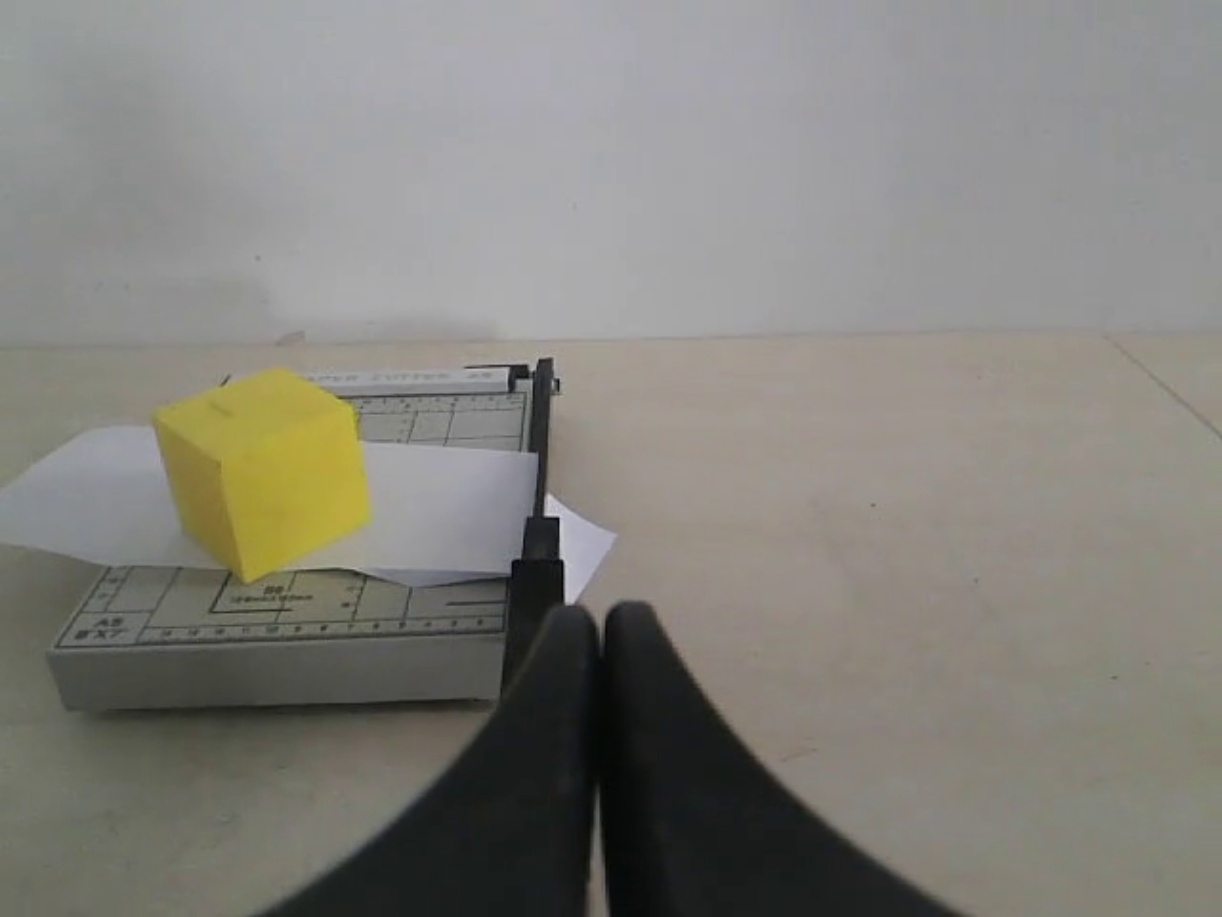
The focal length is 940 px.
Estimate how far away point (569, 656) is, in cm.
10.0
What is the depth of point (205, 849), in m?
0.336
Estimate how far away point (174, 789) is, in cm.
35.8
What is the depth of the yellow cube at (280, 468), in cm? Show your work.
True span ≈ 8.4 cm
Endpoints: (177, 503), (358, 442)
Span in the image = sqrt((358 - 177)^2 + (503 - 442)^2) = 191 px
Distance = focal length * true span / span in the image = 940 * 8.4 / 191 = 41.3 cm
